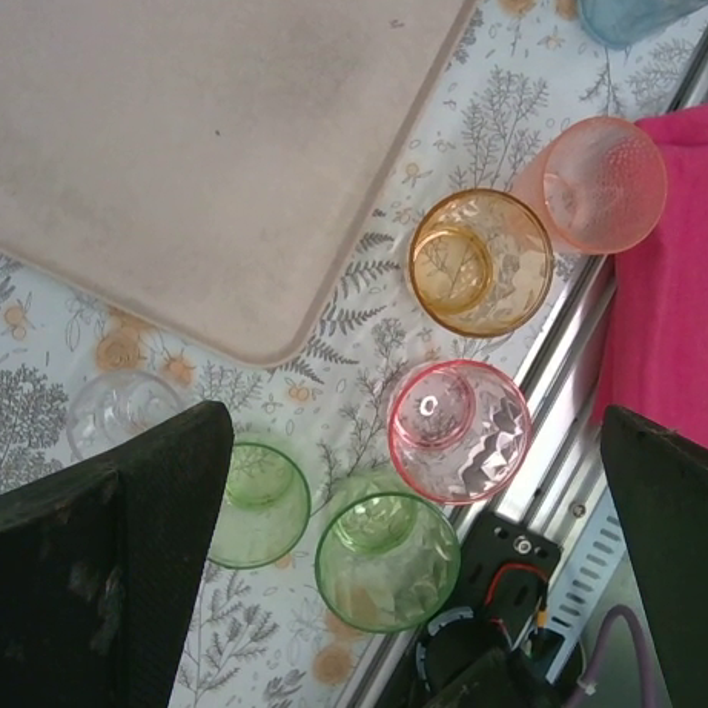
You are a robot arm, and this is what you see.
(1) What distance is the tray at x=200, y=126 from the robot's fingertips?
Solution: Approximately 318 mm
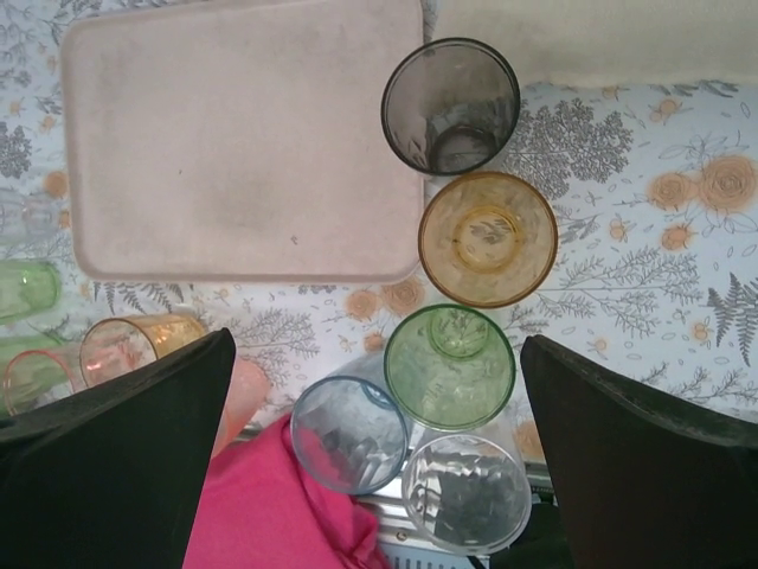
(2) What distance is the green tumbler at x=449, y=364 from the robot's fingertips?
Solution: Approximately 162 mm
